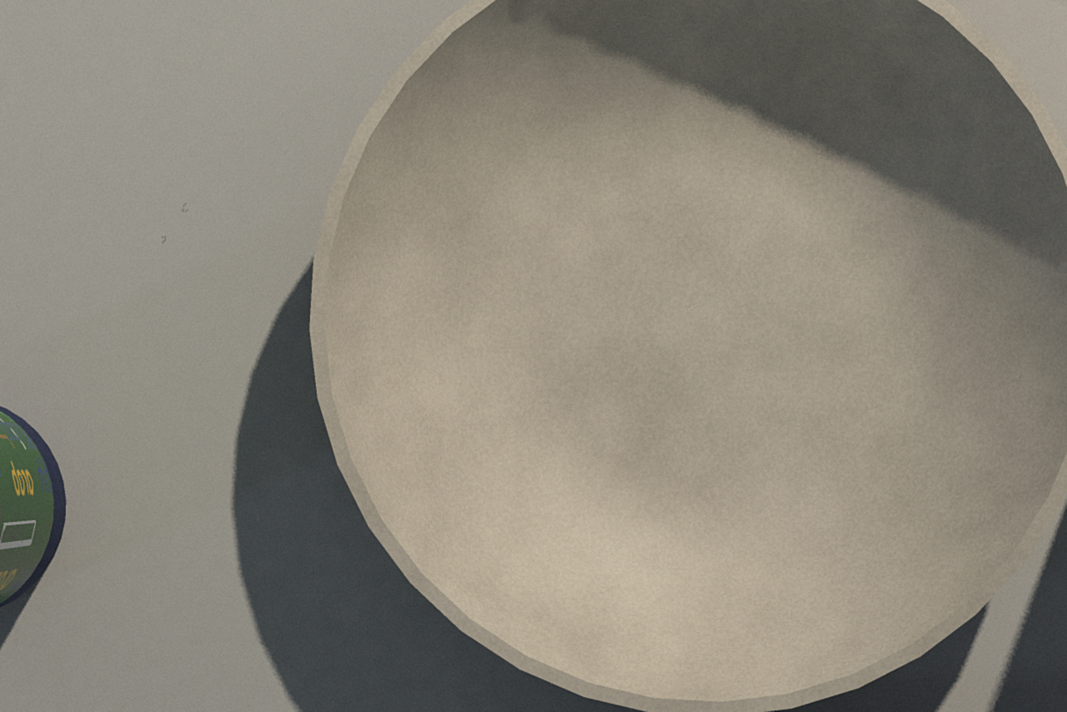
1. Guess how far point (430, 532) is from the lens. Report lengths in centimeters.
approximately 53.1 cm
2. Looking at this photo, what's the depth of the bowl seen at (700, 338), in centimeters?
approximately 55.7 cm
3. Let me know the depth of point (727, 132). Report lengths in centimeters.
approximately 55.8 cm
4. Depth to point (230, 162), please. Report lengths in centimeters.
approximately 56.2 cm
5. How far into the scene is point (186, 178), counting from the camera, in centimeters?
approximately 56.2 cm
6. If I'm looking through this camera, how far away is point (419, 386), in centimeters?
approximately 54.5 cm
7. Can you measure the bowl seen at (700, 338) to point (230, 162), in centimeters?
approximately 10.8 cm
